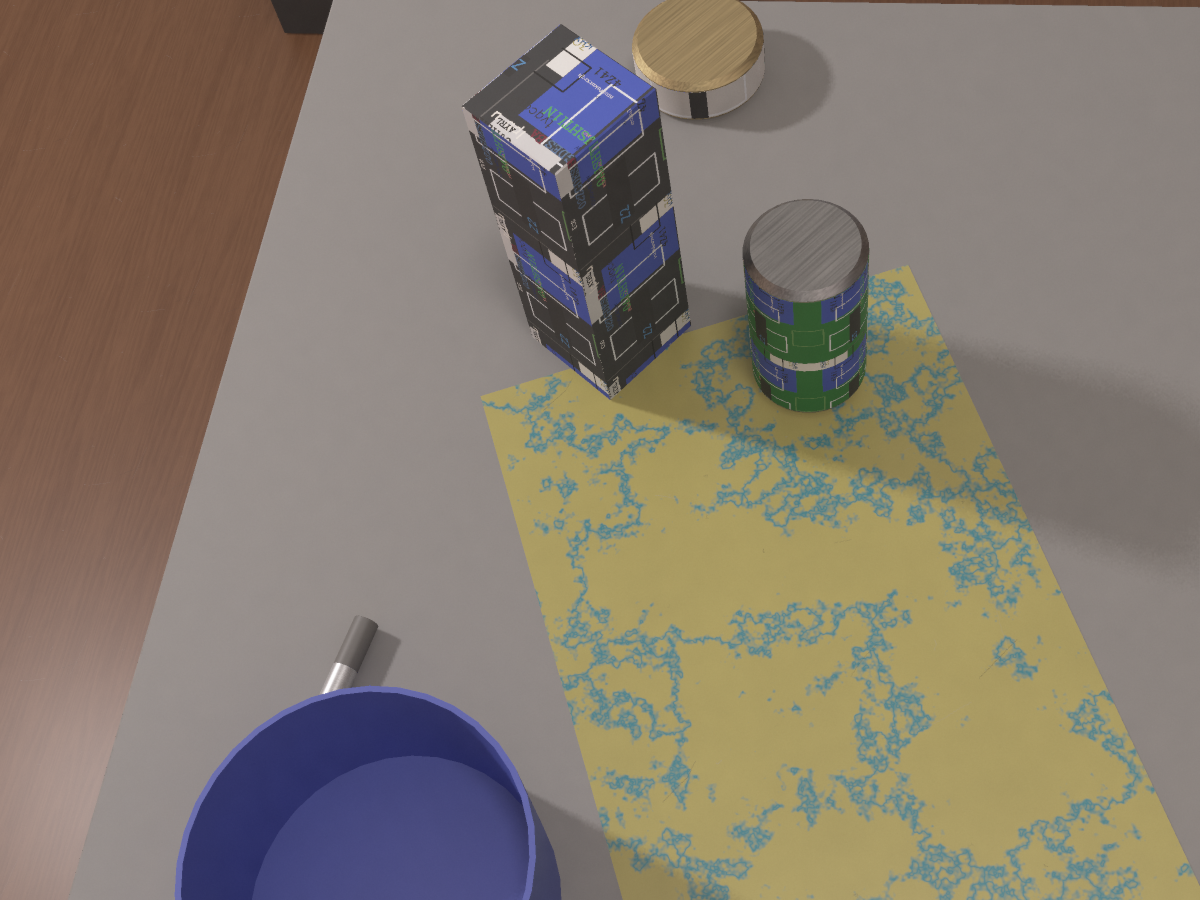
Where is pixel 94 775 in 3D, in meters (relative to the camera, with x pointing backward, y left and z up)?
(-1.843, 0.580, -0.373)

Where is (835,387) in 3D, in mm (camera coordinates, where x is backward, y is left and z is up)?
(-906, -133, 35)

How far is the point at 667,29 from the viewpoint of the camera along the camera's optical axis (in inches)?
40.93

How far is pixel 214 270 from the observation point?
2175mm

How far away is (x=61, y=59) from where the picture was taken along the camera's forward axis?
7.896ft

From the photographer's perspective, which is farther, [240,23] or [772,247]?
[240,23]

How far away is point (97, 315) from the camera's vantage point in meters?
2.16

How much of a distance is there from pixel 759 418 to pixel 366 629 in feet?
0.84

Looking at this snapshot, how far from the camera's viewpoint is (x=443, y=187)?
1046 mm

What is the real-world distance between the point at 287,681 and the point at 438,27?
481 millimetres

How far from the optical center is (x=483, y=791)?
2.762 ft

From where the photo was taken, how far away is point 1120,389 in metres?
0.91

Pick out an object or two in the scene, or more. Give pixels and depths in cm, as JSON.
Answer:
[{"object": "battery", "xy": [350, 655], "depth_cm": 87.9}]

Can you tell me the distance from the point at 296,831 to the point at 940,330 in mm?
461

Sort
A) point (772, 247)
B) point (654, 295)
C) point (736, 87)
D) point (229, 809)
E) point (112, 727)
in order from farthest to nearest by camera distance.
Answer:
point (112, 727) > point (736, 87) > point (654, 295) > point (772, 247) > point (229, 809)

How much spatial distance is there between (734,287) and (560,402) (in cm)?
12.9

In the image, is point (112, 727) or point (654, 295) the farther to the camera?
point (112, 727)

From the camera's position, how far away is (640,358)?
946 millimetres
